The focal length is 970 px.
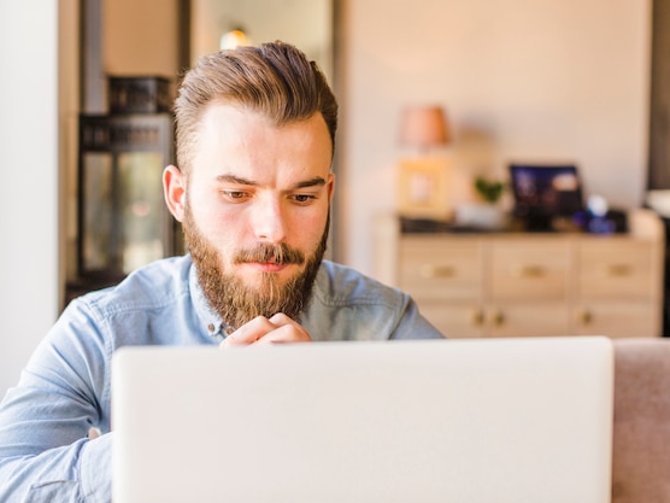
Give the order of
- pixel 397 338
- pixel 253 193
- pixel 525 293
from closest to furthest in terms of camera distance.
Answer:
1. pixel 253 193
2. pixel 397 338
3. pixel 525 293

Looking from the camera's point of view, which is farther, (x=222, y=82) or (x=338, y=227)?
(x=338, y=227)

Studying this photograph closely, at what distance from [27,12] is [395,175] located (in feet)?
9.59

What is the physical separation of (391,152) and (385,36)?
591 millimetres

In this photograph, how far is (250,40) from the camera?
4500 mm

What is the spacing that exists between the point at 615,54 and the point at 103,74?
9.89ft

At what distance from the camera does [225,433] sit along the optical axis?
0.72 metres

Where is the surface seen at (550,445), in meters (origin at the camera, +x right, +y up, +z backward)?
(0.17, -0.15, -0.77)

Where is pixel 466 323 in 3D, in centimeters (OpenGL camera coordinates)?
(62, -34, -458)

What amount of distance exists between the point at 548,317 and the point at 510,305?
200 millimetres

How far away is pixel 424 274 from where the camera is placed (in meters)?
4.54

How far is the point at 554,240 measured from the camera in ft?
15.2

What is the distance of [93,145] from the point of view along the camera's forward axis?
290 centimetres

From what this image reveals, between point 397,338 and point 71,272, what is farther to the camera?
point 71,272

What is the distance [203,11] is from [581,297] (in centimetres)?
223

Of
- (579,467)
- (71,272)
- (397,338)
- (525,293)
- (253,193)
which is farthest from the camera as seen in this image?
(525,293)

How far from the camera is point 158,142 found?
2.95 metres

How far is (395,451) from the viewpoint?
751mm

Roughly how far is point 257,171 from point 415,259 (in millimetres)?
3354

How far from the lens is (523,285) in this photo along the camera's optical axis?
4612 mm

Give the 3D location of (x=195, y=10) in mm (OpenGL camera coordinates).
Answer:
(-635, 1100, -4452)

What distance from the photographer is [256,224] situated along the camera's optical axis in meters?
1.22

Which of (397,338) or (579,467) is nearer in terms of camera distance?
(579,467)
